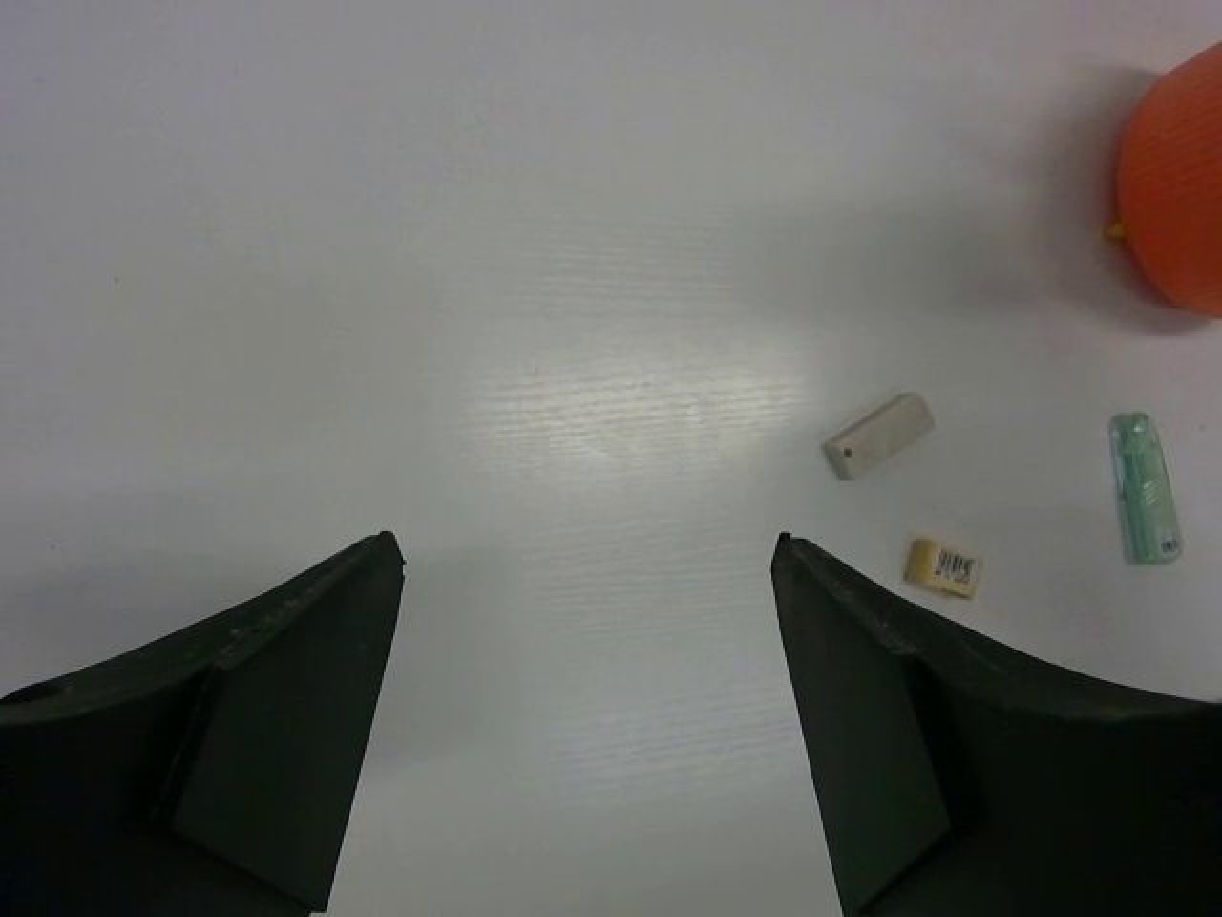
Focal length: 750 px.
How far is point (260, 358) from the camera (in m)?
0.291
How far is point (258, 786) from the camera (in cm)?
9.2
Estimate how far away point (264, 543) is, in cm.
28.9
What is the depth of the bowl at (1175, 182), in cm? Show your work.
True span ~ 11.4 cm
Edge pixels: (1162, 77), (1162, 298)
Span in pixels = 298 - 77 = 221 px
Distance from the camera = focal length * true span / span in pixels = 750 * 11.4 / 221 = 38.7 cm
